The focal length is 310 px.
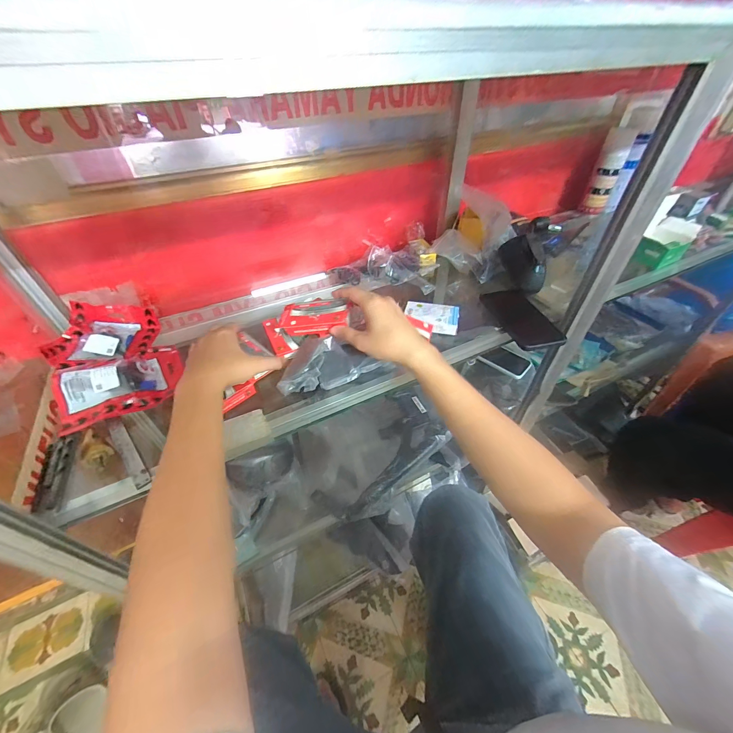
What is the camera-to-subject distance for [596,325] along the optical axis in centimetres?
109.3

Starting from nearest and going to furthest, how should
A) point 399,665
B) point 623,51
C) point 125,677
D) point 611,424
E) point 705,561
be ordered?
1. point 125,677
2. point 623,51
3. point 399,665
4. point 705,561
5. point 611,424

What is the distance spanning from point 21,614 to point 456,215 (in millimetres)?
1658

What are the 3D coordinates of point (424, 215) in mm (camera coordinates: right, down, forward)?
(139, -361, 755)

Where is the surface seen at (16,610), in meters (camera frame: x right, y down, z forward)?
(-1.043, 0.726, 0.938)

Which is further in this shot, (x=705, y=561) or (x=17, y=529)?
(x=705, y=561)

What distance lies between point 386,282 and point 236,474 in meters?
0.548

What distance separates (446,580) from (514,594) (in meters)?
0.106

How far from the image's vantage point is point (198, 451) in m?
0.318

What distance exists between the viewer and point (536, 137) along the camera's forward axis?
1091mm

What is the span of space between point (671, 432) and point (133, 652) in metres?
1.246

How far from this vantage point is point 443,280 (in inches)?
28.33

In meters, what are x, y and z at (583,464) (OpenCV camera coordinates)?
(0.764, 0.347, 1.109)

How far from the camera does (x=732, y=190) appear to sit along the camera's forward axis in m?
1.222

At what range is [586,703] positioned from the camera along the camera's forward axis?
0.772 metres

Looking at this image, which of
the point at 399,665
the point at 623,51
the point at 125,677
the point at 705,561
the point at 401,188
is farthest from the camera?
the point at 705,561

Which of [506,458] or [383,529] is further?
[383,529]

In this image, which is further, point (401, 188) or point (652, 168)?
point (401, 188)

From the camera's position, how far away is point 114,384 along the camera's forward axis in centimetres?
44.2

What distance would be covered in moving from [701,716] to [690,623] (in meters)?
0.053

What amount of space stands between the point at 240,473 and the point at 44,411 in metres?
0.386

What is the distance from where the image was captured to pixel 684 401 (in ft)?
4.094

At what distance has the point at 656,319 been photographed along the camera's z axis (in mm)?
1117
